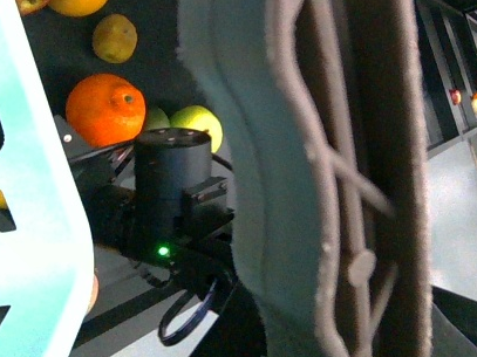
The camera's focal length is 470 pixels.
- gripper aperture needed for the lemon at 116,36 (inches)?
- Approximately 2.1 inches
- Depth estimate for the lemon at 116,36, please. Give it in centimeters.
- Approximately 59.0 centimeters
